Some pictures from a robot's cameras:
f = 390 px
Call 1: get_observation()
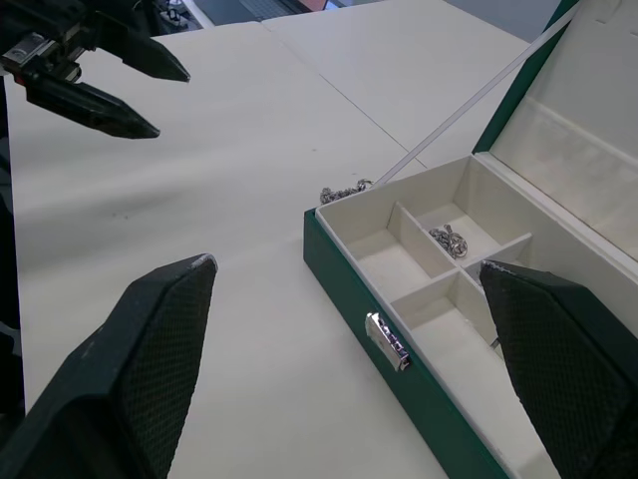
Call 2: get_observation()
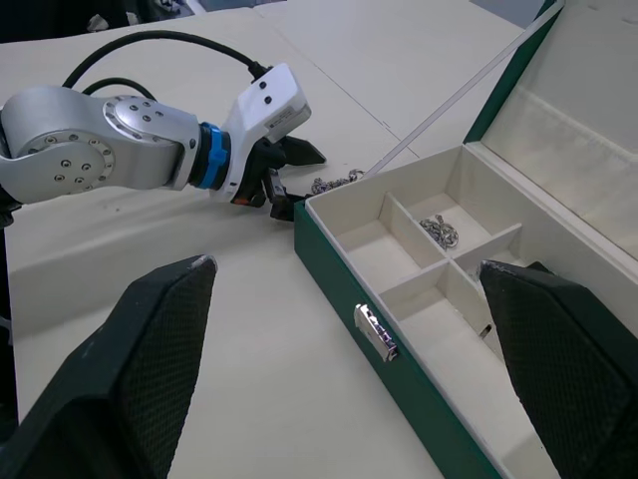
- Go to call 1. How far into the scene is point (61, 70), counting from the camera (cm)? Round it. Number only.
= 24
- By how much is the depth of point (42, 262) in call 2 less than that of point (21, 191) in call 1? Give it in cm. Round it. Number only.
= 6
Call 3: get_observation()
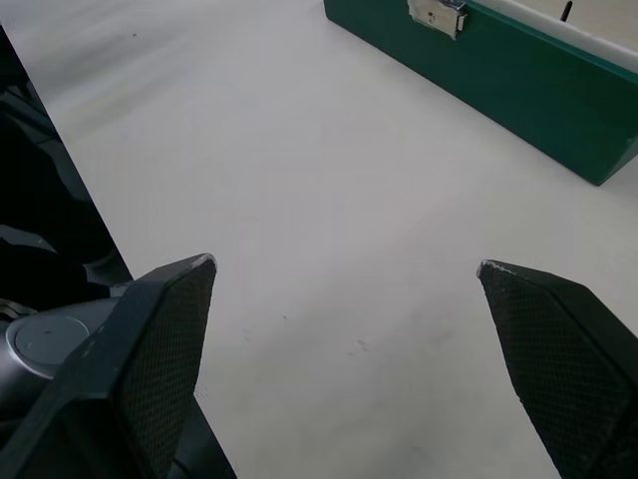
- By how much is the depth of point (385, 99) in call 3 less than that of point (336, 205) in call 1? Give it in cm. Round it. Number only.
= 5
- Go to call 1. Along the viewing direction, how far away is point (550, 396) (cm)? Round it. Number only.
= 7
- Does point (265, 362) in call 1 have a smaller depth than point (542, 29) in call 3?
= No
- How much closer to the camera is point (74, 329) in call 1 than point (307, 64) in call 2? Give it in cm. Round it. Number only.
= 27
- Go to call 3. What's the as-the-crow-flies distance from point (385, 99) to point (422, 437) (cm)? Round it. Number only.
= 19
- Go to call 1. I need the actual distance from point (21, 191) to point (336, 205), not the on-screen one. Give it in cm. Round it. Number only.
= 31
